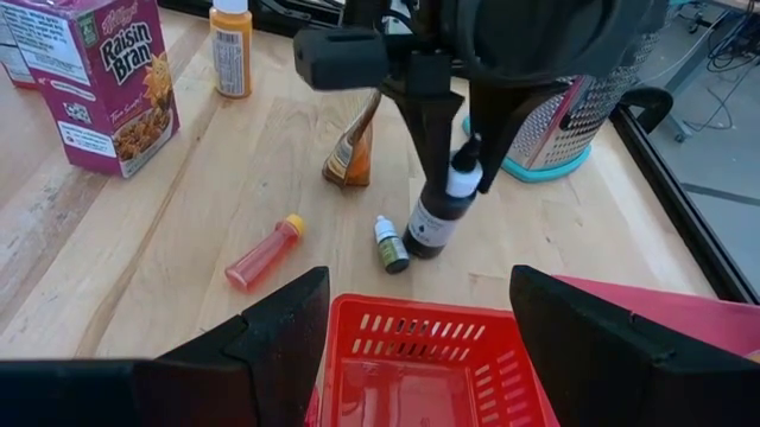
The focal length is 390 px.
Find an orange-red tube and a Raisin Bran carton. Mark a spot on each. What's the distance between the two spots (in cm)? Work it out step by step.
Orange-red tube: at (264, 254), depth ≈ 26.2 cm
Raisin Bran carton: at (112, 78), depth ≈ 23.9 cm
Gap in the image plane ≈ 14.4 cm
Depth gap = 26.2 − 23.9 = 2.3 cm
Total distance = √(gap in the image plane² + depth gap²) = √(14.4² + 2.3²) = 14.6 cm
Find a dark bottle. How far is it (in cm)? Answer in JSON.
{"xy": [441, 209], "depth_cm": 26.2}
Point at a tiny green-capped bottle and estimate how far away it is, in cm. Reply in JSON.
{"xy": [388, 244], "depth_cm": 29.0}
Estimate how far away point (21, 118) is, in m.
0.303
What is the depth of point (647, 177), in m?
0.462
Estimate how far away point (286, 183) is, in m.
0.325
